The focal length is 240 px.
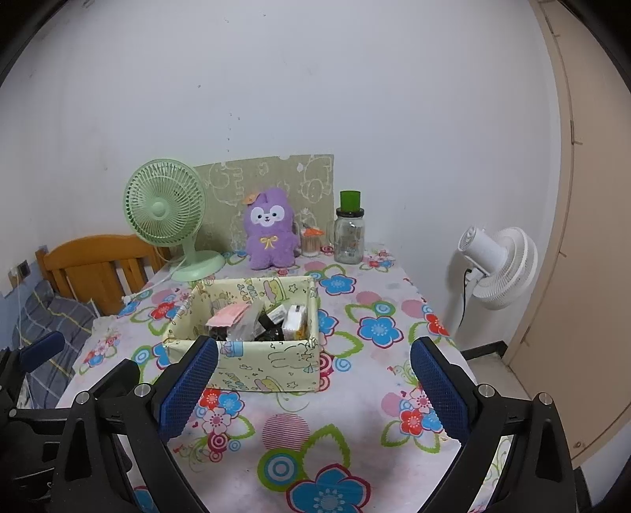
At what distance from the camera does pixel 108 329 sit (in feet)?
1.294

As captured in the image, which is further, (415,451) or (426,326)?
(426,326)

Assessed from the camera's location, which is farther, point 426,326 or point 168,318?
point 168,318

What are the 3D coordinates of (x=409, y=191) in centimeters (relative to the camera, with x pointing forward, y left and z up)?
(69.5, -30.3, 24.8)

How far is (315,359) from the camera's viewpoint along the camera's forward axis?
0.875 feet

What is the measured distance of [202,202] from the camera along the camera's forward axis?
50.4 centimetres

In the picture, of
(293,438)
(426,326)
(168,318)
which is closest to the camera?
(293,438)

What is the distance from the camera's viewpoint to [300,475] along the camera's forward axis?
194 millimetres

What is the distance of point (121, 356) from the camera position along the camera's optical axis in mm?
333

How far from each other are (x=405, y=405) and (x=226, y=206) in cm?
68.3

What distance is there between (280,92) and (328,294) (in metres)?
0.564

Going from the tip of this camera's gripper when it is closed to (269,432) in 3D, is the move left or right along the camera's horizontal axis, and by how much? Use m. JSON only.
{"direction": "left", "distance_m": 0.054}

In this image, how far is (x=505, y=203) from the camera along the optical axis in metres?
0.712

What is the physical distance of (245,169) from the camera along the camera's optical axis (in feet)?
2.120

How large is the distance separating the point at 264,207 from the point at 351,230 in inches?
9.53

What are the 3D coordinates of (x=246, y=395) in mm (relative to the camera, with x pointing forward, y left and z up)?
(295, 92, -173)

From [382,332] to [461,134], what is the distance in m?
0.700

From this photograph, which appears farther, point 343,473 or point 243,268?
point 243,268

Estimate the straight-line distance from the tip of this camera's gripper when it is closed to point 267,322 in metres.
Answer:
0.235

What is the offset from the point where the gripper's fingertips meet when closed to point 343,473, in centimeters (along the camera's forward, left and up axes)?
(6.5, -3.2, -18.4)

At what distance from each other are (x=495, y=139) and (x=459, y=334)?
90.1 cm

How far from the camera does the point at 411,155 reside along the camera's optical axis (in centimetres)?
64.2

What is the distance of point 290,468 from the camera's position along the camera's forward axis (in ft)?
0.662

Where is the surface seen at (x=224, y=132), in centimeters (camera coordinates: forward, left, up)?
(58.8, 25.6, 39.6)

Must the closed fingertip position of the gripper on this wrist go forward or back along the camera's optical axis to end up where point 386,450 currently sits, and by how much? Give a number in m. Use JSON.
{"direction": "forward", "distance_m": 0.086}

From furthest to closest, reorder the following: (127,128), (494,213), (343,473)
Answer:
(494,213), (127,128), (343,473)

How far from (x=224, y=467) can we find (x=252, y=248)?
1.681ft
